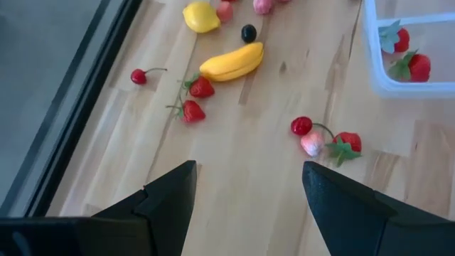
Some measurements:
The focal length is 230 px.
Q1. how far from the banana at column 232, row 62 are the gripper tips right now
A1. About 9.0in

